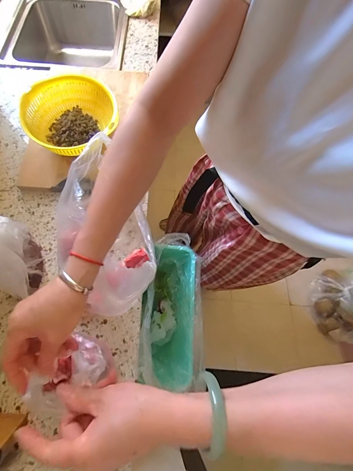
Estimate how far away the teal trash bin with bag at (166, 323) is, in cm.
59.3
